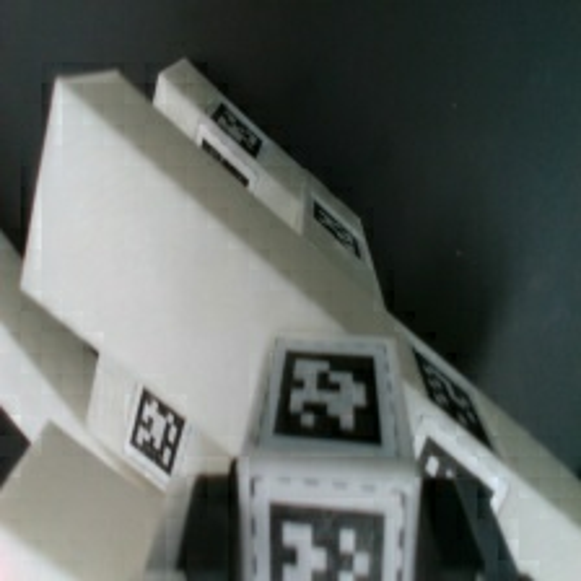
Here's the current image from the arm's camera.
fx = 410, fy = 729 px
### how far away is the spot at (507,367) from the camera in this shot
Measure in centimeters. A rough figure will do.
21 cm

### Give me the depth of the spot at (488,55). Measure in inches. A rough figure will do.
7 in

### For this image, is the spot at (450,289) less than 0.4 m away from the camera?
yep

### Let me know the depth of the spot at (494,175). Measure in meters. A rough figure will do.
0.19 m

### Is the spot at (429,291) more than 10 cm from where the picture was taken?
yep

